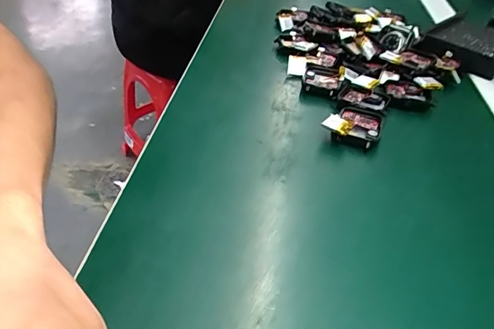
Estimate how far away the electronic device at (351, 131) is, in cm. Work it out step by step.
Opposite edges: (321, 122), (380, 135)
True size ≈ 5.0 cm
Size in pixels = sqrt((380 - 321)^2 + (135 - 122)^2) = 60 px
Focal length ≈ 400 px
Distance from the camera = focal length * true size / size in pixels = 400 * 5.0 / 60 = 33.3 cm
